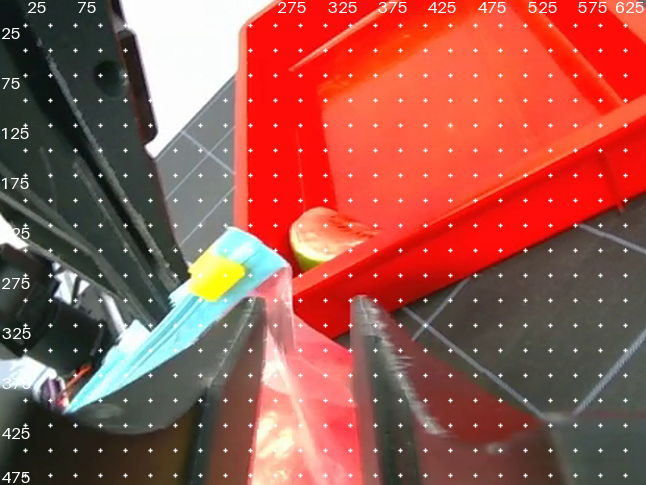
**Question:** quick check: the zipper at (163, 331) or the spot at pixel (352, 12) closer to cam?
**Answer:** Should be the zipper at (163, 331).

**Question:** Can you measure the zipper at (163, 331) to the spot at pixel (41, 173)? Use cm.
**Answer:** approx 4.9 centimetres

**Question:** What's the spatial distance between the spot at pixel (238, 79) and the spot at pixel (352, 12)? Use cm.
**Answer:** Best guess: 16.9 centimetres.

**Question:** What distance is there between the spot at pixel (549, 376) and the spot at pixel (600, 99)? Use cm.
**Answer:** Roughly 20.4 centimetres in a straight line.

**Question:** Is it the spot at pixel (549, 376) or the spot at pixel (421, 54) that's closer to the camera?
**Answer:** The spot at pixel (549, 376) sits closer.

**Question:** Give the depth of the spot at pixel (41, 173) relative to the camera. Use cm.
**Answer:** The depth is 13.8 centimetres.

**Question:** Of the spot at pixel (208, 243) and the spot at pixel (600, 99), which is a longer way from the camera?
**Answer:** Looks like the spot at pixel (208, 243).

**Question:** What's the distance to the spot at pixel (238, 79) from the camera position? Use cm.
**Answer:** Depth: 57.6 centimetres.

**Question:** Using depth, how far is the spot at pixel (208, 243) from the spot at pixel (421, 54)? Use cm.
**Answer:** Approximately 28.3 centimetres.

